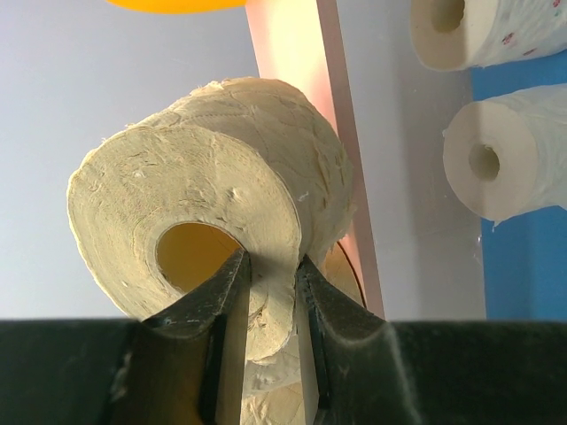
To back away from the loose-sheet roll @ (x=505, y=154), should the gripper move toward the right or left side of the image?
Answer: left
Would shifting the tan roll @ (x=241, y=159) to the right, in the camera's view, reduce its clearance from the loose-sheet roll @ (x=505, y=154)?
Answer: yes
